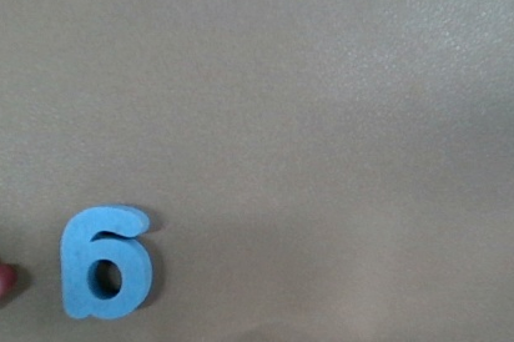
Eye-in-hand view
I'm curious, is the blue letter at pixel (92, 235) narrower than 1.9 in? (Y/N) Y
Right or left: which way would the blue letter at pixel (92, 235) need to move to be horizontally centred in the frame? right
